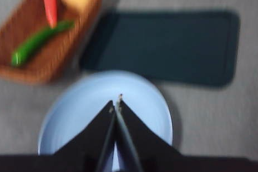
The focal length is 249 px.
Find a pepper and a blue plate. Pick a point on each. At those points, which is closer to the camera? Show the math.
Pepper: at (40, 42), depth ~ 51.4 cm
Blue plate: at (79, 110), depth ~ 42.1 cm
Compare the depths: 42.1 < 51.4
Closer: blue plate
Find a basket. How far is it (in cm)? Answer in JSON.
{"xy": [1, 56], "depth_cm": 51.8}
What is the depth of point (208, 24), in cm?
43.7
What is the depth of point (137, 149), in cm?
8.3
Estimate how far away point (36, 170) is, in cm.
5.4
